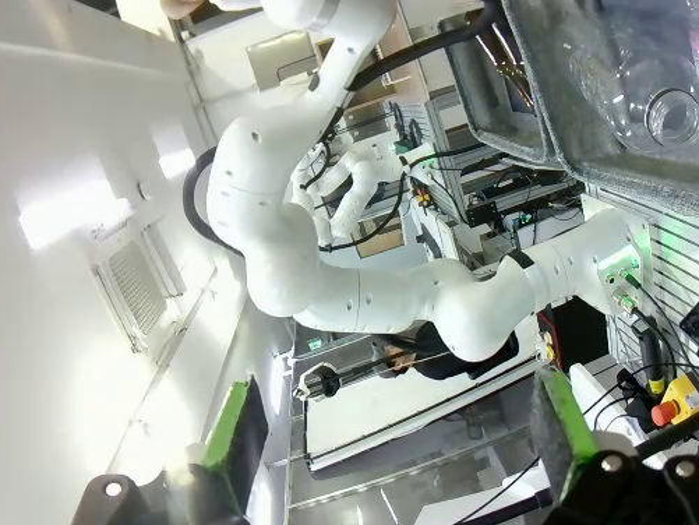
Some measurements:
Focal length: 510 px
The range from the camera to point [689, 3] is 299 millimeters.
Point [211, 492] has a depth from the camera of 98 millimeters.
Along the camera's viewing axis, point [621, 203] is 796 millimeters out.
